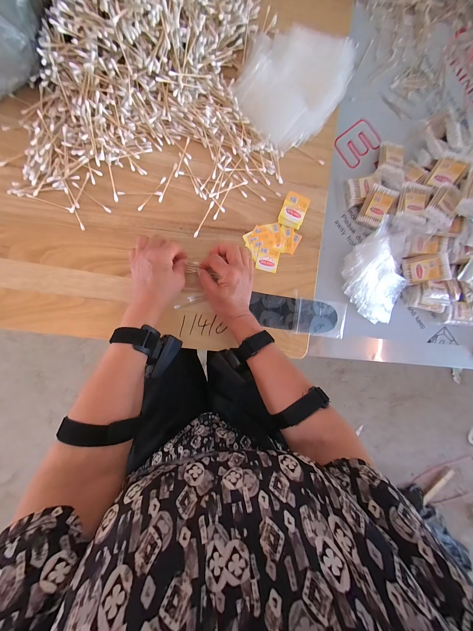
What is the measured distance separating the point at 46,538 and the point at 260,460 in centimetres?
16.7

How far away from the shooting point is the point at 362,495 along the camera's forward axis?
0.648ft

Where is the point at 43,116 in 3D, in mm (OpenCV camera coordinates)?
(-296, -306, 345)

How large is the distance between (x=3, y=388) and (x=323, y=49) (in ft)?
4.342

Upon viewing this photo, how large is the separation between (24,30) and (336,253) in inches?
21.72

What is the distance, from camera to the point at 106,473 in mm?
234

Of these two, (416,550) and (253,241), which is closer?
(416,550)

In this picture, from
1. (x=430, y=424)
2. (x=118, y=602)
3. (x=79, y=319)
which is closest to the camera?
(x=118, y=602)

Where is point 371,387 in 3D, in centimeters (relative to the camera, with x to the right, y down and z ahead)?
(60.7, 32.2, 100.8)

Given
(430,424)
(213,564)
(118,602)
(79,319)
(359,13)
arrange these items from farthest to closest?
(430,424)
(359,13)
(79,319)
(213,564)
(118,602)

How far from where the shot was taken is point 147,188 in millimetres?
376

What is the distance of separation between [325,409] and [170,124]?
0.487 m

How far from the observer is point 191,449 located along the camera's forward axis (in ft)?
1.075

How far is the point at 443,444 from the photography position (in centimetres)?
106.9

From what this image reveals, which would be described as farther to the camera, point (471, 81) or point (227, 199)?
point (471, 81)

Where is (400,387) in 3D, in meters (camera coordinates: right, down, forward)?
(0.753, 0.332, 1.030)

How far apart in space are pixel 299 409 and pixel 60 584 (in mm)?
248

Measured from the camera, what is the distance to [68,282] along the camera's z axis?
1.197ft

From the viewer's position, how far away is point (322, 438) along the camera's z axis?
25.5cm

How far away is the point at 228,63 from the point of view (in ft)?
1.235

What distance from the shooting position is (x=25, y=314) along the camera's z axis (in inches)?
14.14

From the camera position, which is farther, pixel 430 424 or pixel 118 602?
pixel 430 424

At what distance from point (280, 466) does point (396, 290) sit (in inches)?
18.35
